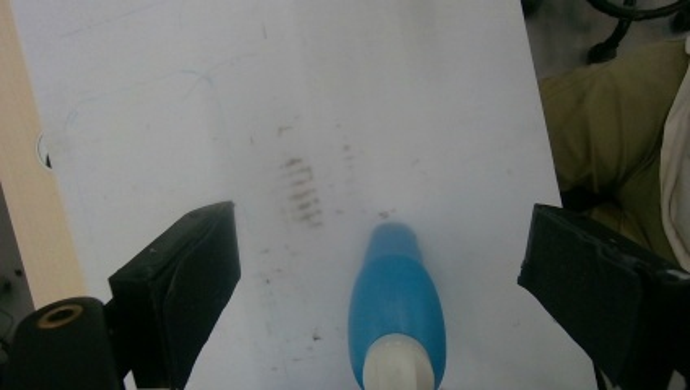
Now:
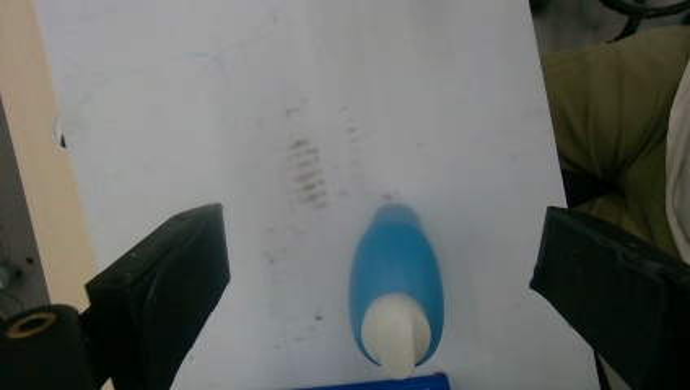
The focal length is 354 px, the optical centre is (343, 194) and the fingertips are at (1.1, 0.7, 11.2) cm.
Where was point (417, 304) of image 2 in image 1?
[419, 345]
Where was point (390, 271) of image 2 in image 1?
[390, 309]
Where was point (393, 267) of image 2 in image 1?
[393, 305]
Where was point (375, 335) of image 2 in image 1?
[377, 383]
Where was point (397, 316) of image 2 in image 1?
[400, 362]
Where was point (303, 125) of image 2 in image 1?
[296, 143]
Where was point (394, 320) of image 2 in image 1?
[397, 367]
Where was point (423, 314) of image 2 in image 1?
[425, 354]
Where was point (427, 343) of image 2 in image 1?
[431, 386]
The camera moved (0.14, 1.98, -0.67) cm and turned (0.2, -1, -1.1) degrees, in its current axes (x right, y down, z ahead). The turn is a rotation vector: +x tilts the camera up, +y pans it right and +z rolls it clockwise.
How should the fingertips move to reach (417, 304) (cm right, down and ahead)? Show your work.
In image 1: (419, 345)
Lens distortion: small
Without the rotation = (419, 345) rotated by (-0.2, 1, 1.1) degrees = (423, 349)
Shift in y = 349 - 304 = 45 px
Pixels from centre = 349 - 194 = 155 px
Depth = (focal length × move down - pixels from centre × move ahead) / shift = (354 × 1.98 - 155 × (-0.67)) / 45 = (700.92 - (-103.85)) / 45 = 804.77 / 45 = 17.9 cm
Right of the camera = (x - centre x) × depth / focal length = (417 - 343) × 17.9 / 354 = 3.7 cm
Down from the camera = (y - centre y) × depth / focal length = (304 - 194) × 17.9 / 354 = 5.6 cm
Offset = (right, down, depth) - fingertips = (3.7, 5.6, 17.9) - (1.1, 0.7, 11.2) = (2.6, 4.9, 6.7) cm
Between the fingers? no
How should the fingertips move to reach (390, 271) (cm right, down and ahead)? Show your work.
In image 1: (390, 309)
Lens distortion: small
Without the rotation = (390, 309) rotated by (-0.2, 1, 1.1) degrees = (394, 312)
Shift in y = 312 - 271 = 41 px
Pixels from centre = 312 - 194 = 118 px
Depth = (focal length × move down - pixels from centre × move ahead) / shift = (354 × 1.98 - 118 × (-0.67)) / 41 = (700.92 - (-79.06)) / 41 = 779.98 / 41 = 19.0 cm
Right of the camera = (x - centre x) × depth / focal length = (390 - 343) × 19.0 / 354 = 2.5 cm
Down from the camera = (y - centre y) × depth / focal length = (271 - 194) × 19.0 / 354 = 4.1 cm
Offset = (right, down, depth) - fingertips = (2.5, 4.1, 19.0) - (1.1, 0.7, 11.2) = (1.4, 3.4, 7.8) cm
Between the fingers? no
